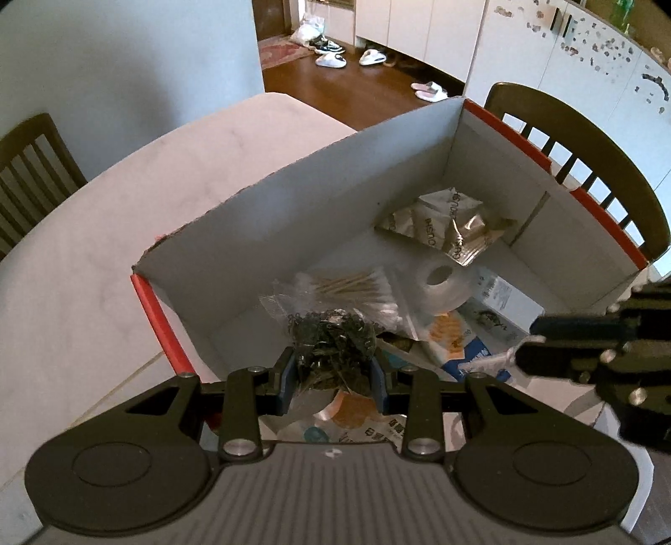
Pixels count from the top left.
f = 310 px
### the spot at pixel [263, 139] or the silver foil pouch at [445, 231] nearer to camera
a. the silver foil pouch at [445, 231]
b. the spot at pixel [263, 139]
a

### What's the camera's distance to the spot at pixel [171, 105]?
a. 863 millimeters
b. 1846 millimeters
a

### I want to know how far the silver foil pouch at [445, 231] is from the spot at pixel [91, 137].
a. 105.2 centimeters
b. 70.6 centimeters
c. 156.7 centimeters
a

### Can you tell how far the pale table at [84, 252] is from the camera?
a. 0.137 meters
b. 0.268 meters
b

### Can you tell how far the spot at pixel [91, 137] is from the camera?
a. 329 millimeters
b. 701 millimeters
b

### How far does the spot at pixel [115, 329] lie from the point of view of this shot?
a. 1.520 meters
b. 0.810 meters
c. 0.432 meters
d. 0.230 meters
d

